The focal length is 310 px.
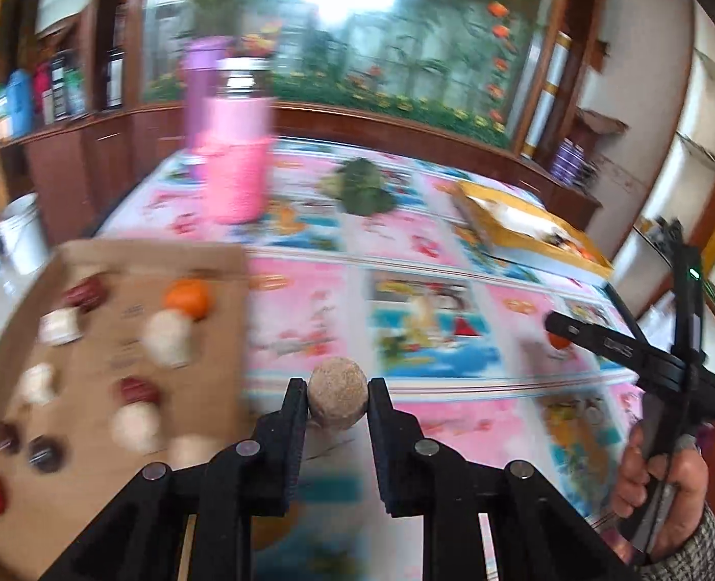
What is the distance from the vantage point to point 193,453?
5.04 inches

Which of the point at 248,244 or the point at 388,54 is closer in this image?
the point at 248,244

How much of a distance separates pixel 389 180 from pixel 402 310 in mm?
320

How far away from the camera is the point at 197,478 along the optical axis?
0.212 ft

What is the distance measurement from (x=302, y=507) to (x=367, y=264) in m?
0.241

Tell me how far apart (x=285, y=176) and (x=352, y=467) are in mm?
424

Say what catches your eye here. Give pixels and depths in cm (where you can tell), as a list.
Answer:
- white bucket (22, 231)
- cardboard tray (83, 369): 15.9 cm
- brown round fruit (337, 393): 11.5 cm

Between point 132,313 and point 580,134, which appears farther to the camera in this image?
point 580,134

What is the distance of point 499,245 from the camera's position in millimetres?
392

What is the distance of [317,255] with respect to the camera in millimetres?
324

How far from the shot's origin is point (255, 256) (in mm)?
303

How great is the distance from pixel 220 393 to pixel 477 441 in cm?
18.7

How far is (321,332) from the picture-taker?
25.1cm

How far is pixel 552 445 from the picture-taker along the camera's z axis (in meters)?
0.208

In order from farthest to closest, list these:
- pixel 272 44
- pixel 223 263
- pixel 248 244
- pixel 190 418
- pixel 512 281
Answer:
1. pixel 272 44
2. pixel 512 281
3. pixel 248 244
4. pixel 223 263
5. pixel 190 418

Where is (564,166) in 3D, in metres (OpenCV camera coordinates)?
(1.060, -0.639, 1.252)

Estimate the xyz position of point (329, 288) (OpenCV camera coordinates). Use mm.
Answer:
(-26, -2, 292)

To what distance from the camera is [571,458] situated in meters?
0.199
